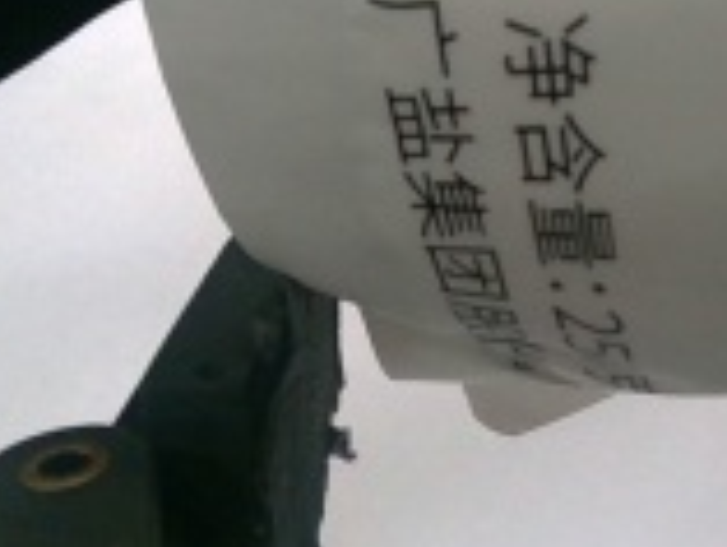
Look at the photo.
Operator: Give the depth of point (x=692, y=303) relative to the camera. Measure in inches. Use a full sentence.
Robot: Point (x=692, y=303) lies at roughly 2.5in from the camera.
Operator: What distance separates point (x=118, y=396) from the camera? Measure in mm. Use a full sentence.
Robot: From where the picture was taken, point (x=118, y=396) is about 282mm away.
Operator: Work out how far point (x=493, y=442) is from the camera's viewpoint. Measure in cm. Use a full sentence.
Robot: The range from the camera to point (x=493, y=442) is 23.6cm.
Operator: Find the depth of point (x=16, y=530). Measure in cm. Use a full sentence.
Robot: Point (x=16, y=530) has a depth from the camera of 6.6cm.
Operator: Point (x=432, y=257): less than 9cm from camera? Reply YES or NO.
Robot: YES
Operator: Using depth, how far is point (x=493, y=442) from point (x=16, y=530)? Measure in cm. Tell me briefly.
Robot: Straight-line distance, point (x=493, y=442) to point (x=16, y=530): 17.9cm.
